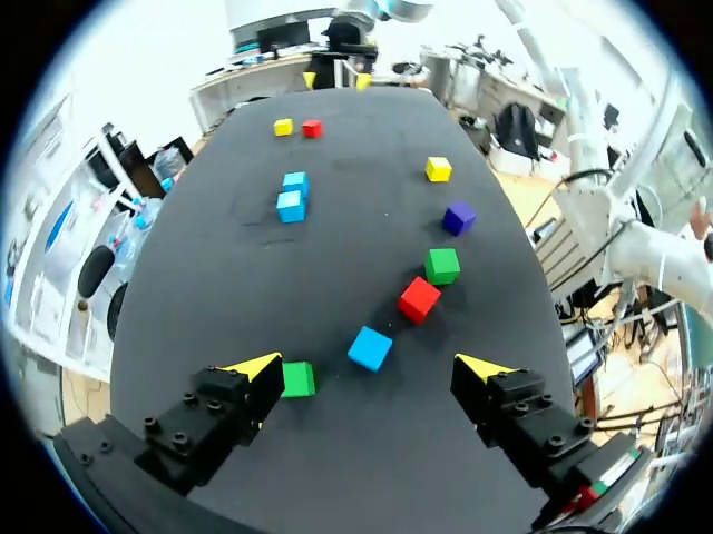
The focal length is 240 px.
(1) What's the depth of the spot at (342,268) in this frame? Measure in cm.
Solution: 27.1 centimetres.
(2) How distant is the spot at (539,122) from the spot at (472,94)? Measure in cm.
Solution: 83.2 centimetres.
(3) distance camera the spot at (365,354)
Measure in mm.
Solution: 195 millimetres.
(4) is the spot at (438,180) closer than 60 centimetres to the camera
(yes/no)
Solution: Yes.
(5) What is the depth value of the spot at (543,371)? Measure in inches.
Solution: 8.0 inches.
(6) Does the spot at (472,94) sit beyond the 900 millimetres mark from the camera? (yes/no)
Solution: Yes.
